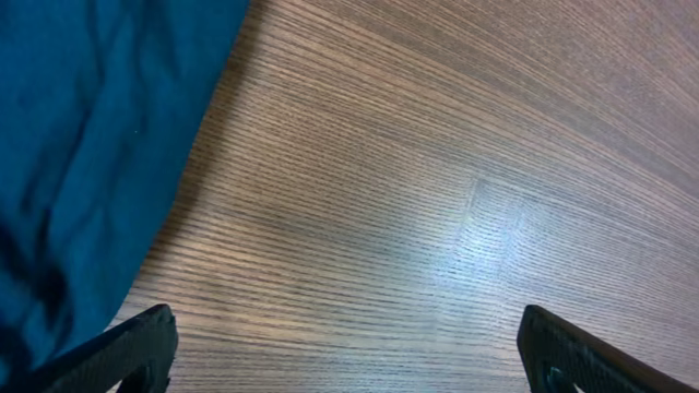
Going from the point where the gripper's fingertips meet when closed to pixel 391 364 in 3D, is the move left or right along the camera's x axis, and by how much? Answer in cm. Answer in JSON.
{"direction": "right", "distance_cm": 2.1}

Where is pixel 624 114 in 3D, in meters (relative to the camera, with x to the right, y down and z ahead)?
(0.177, -0.054, 0.227)

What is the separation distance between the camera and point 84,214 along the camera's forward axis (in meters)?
0.094

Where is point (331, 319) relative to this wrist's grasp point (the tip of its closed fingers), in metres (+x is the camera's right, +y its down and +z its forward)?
(-0.007, 0.020, 0.061)

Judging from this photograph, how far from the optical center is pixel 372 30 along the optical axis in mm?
151

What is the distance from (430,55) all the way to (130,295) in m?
0.158

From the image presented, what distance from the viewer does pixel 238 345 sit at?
0.141m

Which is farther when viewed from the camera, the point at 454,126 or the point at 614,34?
the point at 614,34

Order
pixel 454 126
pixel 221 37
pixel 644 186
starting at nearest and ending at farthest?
pixel 221 37 → pixel 454 126 → pixel 644 186

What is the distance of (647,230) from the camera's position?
9.87 inches

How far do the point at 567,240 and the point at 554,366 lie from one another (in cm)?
16.1

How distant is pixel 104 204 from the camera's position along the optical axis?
96 millimetres

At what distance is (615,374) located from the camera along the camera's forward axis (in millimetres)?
62

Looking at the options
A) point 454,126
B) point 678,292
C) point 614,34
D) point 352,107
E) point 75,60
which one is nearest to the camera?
point 75,60

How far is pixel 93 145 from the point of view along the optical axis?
0.091 metres

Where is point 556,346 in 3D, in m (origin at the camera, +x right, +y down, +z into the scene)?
(0.046, 0.033, 0.079)

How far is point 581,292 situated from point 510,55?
0.512ft

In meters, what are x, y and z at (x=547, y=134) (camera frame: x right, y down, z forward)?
(0.112, -0.036, 0.200)

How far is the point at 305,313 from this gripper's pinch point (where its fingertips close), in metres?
0.061

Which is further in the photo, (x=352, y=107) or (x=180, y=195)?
(x=352, y=107)

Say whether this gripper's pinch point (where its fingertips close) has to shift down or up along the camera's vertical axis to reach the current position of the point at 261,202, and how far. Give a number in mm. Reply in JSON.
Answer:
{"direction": "up", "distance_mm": 32}

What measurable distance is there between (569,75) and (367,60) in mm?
130

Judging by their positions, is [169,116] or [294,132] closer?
[169,116]

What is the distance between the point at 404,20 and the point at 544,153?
111 mm

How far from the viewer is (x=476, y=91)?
0.177m

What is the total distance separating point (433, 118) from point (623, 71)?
0.151 meters

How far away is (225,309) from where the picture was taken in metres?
0.137
